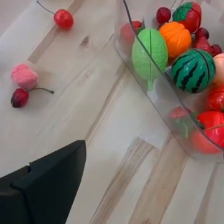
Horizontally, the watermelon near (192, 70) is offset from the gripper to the right.
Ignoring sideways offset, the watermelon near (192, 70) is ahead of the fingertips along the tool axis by 17.3 centimeters.
